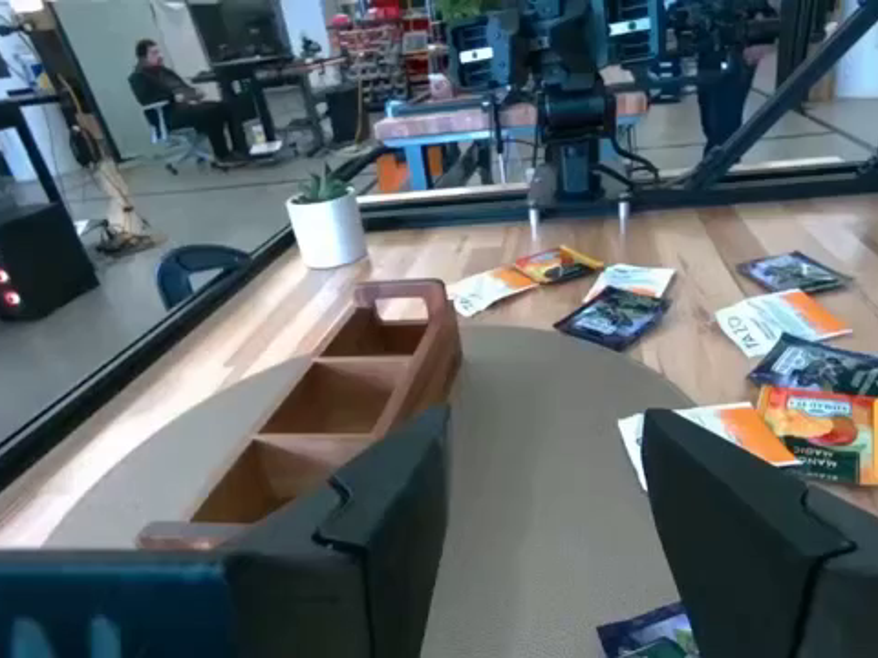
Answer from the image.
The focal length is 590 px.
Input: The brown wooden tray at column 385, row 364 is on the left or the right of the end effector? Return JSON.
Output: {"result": "left"}
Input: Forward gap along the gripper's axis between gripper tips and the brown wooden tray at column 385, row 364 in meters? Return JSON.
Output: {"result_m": 0.251}
